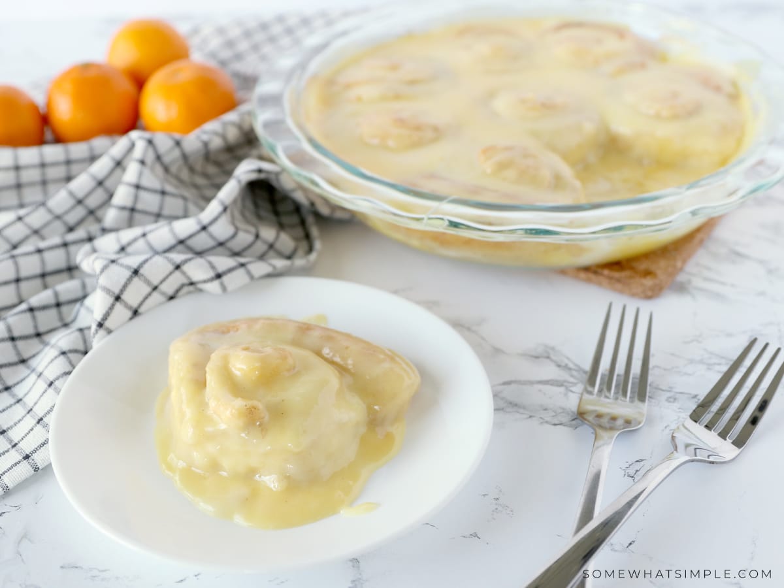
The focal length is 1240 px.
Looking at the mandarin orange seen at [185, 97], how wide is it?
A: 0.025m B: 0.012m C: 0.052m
C

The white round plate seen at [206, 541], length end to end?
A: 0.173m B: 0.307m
A

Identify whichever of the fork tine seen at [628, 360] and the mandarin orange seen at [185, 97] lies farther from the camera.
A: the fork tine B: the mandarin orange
B

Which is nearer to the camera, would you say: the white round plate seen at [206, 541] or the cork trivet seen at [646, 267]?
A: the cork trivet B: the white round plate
B

